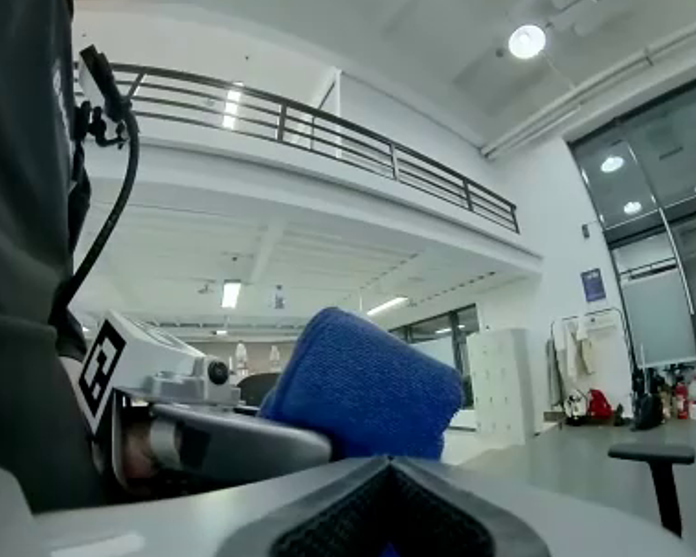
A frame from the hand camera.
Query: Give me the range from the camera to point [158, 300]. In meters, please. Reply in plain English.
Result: By my estimate, point [158, 300] is 4.00m from the camera.
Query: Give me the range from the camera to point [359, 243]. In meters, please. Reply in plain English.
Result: By my estimate, point [359, 243] is 3.23m from the camera.
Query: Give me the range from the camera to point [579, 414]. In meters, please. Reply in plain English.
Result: By my estimate, point [579, 414] is 2.50m from the camera.
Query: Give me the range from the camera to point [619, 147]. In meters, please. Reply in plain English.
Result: By my estimate, point [619, 147] is 2.81m from the camera.
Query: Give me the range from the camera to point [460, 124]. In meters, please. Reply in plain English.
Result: By my estimate, point [460, 124] is 4.12m from the camera.
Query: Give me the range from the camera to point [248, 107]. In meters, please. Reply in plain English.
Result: By my estimate, point [248, 107] is 2.42m from the camera.
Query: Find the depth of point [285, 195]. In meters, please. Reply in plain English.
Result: The camera sees point [285, 195] at a depth of 1.96m.
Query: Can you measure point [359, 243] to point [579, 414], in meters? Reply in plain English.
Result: The Euclidean distance from point [359, 243] to point [579, 414] measures 3.58m.
